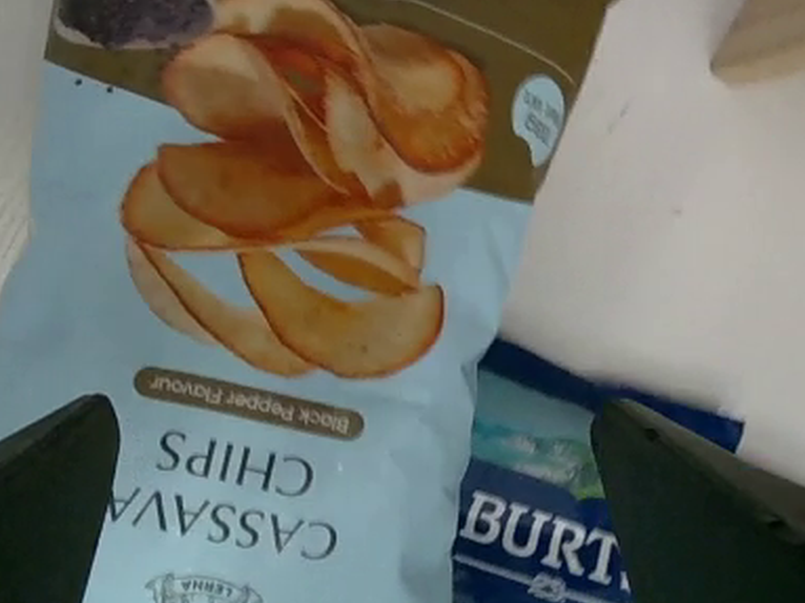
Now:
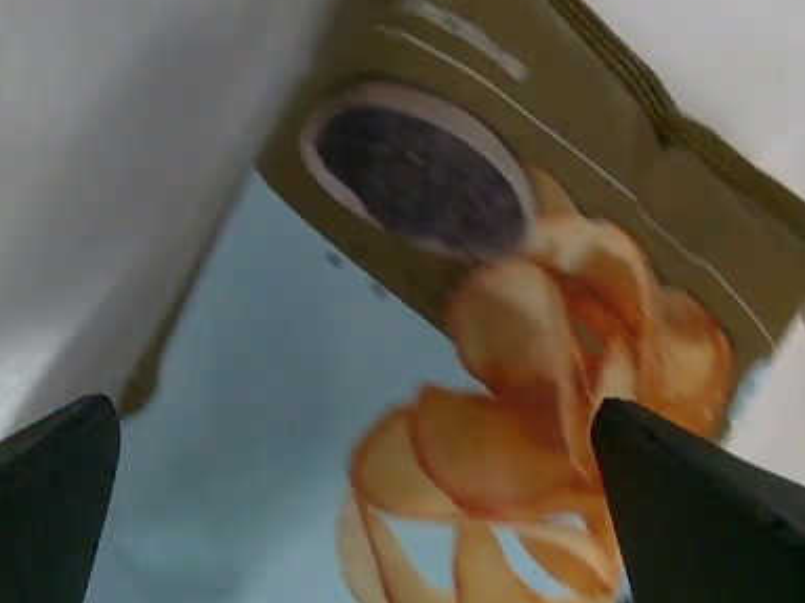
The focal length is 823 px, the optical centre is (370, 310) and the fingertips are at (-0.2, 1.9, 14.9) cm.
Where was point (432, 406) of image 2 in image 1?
[173, 160]
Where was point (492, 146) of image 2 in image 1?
out of view
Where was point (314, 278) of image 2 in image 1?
[67, 97]
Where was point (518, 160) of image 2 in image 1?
out of view
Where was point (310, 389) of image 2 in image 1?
[79, 173]
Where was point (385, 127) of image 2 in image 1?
out of view
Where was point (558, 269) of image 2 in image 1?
[249, 33]
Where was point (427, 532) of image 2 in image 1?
[212, 261]
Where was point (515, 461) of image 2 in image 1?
[269, 190]
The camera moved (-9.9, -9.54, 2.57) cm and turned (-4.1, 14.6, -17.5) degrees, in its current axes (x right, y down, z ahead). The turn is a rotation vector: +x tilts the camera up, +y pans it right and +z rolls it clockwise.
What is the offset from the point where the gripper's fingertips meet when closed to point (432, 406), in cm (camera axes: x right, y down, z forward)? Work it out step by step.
In image 1: (173, 160)
Lens distortion: small
With the camera's turn undone = (173, 160) rotated by (4.1, -14.6, 17.5) degrees = (1, -11)
Disparity in x = 1 - 432 = -431 px
Pixels from centre = 1 - 370 = -369 px
Depth = (focal length × move right - pixels from centre × move ahead) / disparity = (823 × (-9.9) - (-369) × 2.57) / (-431) = (-8147.7 - (-948.33)) / (-431) = -7199.37 / (-431) = 16.7 cm
Right of the camera = (x - centre x) × depth / focal length = (432 - 370) × 16.7 / 823 = 1.3 cm
Down from the camera = (y - centre y) × depth / focal length = (406 - 310) × 16.7 / 823 = 1.9 cm
Offset = (right, down, depth) - fingertips = (1.3, 1.9, 16.7) - (-0.2, 1.9, 14.9) = (1.5, 0.0, 1.8) cm
Between the fingers? maybe
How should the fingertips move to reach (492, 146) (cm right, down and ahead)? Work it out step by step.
In image 1: out of view, so can't triangulate
Depth by eye ≈ 16.9 cm
Right of the camera = (x - centre x) × depth / focal length = (492 - 370) × 16.9 / 823 = 2.5 cm
Down from the camera = (y - centre y) × depth / focal length = (146 - 310) × 16.9 / 823 = -3.4 cm
Offset = (right, down, depth) - fingertips = (2.5, -3.4, 16.9) - (-0.2, 1.9, 14.9) = (2.7, -5.3, 2.0) cm
Between the fingers? no
